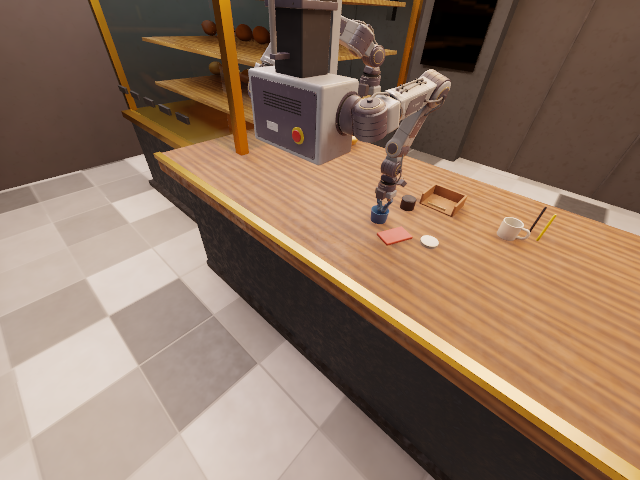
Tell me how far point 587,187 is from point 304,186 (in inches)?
155.68

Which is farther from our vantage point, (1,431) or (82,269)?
(82,269)

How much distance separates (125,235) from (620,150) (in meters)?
5.29

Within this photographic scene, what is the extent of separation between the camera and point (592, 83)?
3.02 metres

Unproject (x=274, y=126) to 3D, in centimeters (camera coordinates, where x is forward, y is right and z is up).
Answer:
(84.1, -13.8, 34.5)

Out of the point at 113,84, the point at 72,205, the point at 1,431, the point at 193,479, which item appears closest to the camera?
the point at 193,479

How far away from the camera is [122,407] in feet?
4.84

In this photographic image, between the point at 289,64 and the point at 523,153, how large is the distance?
4.17m

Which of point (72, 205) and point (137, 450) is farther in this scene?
point (72, 205)

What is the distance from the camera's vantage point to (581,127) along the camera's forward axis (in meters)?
3.23

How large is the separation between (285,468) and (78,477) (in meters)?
0.93

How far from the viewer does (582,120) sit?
126.07 inches

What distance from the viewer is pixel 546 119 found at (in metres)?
3.41

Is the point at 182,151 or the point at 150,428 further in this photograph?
the point at 182,151

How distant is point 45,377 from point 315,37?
220.1 cm

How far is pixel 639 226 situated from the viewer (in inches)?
119.12

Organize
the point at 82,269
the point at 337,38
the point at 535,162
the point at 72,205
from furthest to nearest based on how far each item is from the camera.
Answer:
the point at 535,162 → the point at 72,205 → the point at 82,269 → the point at 337,38

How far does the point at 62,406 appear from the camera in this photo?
57.73 inches

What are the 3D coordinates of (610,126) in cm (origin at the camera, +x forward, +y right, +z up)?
(307.5, 323.1, 126.3)

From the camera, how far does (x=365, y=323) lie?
115.5 centimetres

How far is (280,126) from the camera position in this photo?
0.82 m

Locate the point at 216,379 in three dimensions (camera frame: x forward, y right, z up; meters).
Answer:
(1.605, -0.601, -0.810)

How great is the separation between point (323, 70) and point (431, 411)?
1295mm
